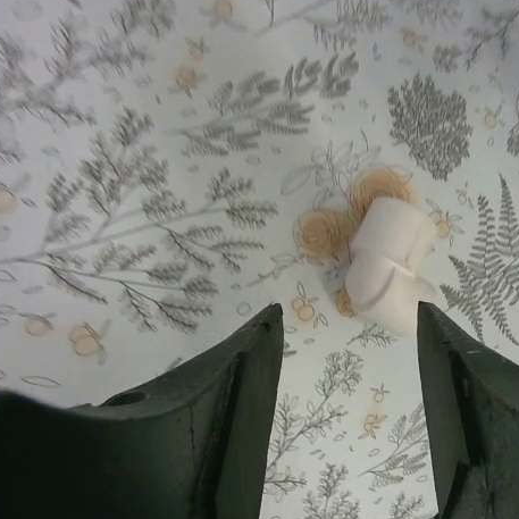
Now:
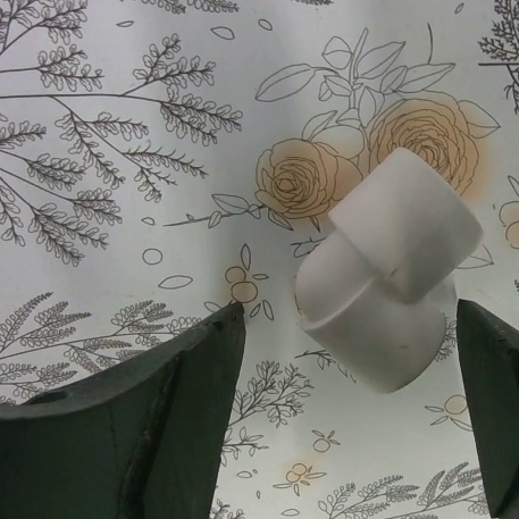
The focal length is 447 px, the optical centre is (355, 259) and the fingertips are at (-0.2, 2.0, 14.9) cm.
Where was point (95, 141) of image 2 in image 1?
[190, 245]
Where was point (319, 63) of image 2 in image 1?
[311, 164]
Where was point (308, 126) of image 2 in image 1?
[315, 201]
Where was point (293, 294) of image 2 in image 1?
[335, 304]
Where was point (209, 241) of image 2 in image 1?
[276, 287]
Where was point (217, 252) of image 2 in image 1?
[283, 293]
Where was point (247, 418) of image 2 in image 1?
[330, 397]
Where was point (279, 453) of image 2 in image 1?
[356, 413]
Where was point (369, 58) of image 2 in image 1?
[336, 155]
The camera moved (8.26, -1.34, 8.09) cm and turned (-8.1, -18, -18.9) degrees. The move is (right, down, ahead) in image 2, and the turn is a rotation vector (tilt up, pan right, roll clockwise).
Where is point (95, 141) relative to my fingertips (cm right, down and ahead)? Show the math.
In image 1: (190, 245)
Lens distortion: small
With the camera's turn undone = (190, 245) rotated by (8.1, 18, 18.9) degrees = (356, 156)
Disparity in x = 356 − 95 = 261 px
Pixels from centre = 356 − 355 = 1 px
Depth = (focal length × move right − pixels from centre × move ahead) ÷ disparity = (447 × 8.26 − 1 × 8.09) ÷ 261 = (3692.22 − 8.09) ÷ 261 = 3684.13 ÷ 261 = 14.1 cm
Right of the camera = (x − centre x) × depth ÷ focal length = (95 − 355) × 14.1 ÷ 447 = -8.2 cm
Down from the camera = (y − centre y) × depth ÷ focal length = (141 − 259) × 14.1 ÷ 447 = -3.7 cm
From the fingertips = (right, down, depth) − fingertips = (-8.2, -3.7, 14.1) − (-0.2, 2.0, 14.9) = (-8.0, -5.7, -0.8) cm
Between the fingers? no
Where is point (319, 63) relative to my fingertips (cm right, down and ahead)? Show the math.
In image 1: (311, 164)
Lens distortion: small
With the camera's turn undone = (311, 164) rotated by (8.1, 18, 18.9) degrees = (499, 106)
Disparity in x = 499 − 319 = 180 px
Pixels from centre = 499 − 355 = 144 px
Depth = (focal length × move right − pixels from centre × move ahead) ÷ disparity = (447 × 8.26 − 144 × 8.09) ÷ 180 = (3692.22 − 1164.96) ÷ 180 = 2527.26 ÷ 180 = 14.0 cm
Right of the camera = (x − centre x) × depth ÷ focal length = (319 − 355) × 14.0 ÷ 447 = -1.1 cm
Down from the camera = (y − centre y) × depth ÷ focal length = (63 − 259) × 14.0 ÷ 447 = -6.1 cm
From the fingertips = (right, down, depth) − fingertips = (-1.1, -6.1, 14.0) − (-0.2, 2.0, 14.9) = (-0.9, -8.1, -0.9) cm
Between the fingers? no
